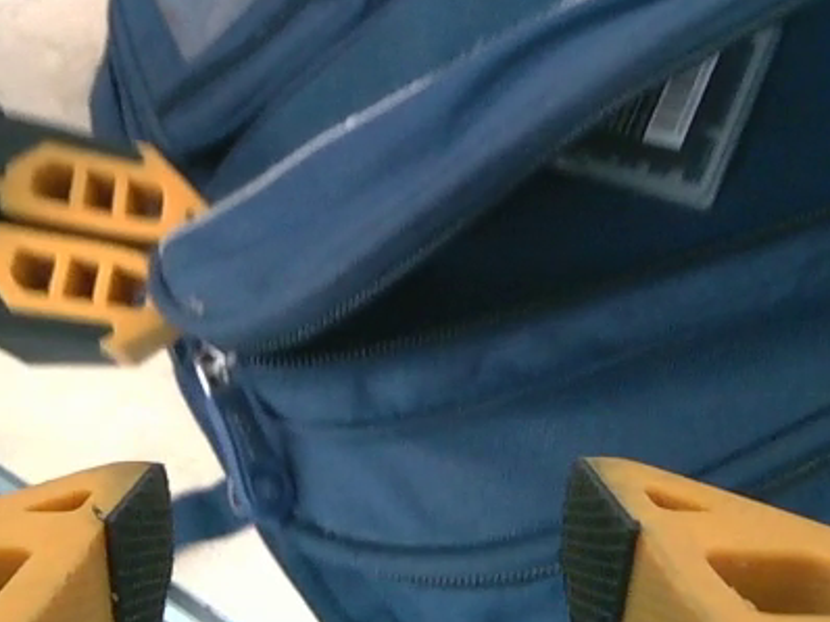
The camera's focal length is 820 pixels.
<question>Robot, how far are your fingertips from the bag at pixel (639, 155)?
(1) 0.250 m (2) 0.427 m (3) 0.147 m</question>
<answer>3</answer>
